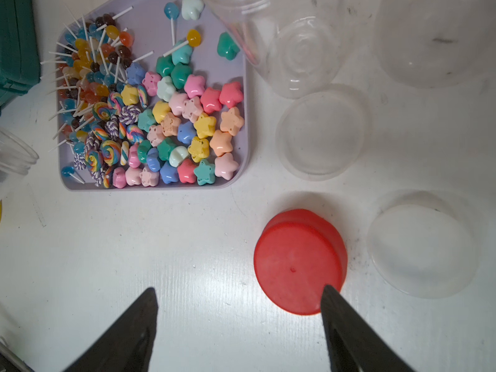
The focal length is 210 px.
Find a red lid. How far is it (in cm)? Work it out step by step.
Position in the image: (300, 254)
Edge pixels: (274, 303), (326, 221)
Apparent span = sqrt((326 - 274)^2 + (303 - 221)^2) = 97 px
True span: about 7.1 cm
Depth = focal length * true span / apparent span = 210 * 7.1 / 97 = 15.4 cm
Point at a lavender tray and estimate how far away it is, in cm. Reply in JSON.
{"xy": [146, 23], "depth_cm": 25.1}
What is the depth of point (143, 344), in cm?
8.4
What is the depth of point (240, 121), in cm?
18.9
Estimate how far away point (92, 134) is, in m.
0.286
